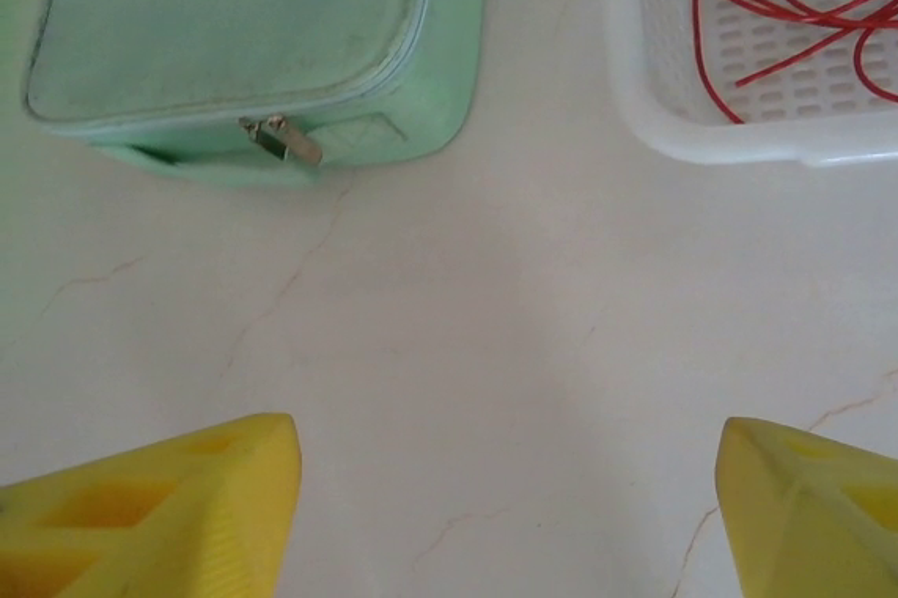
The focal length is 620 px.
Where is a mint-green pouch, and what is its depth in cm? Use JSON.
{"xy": [263, 11], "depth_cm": 31.4}
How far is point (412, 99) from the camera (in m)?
0.311
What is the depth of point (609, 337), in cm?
30.3
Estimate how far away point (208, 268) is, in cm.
38.9
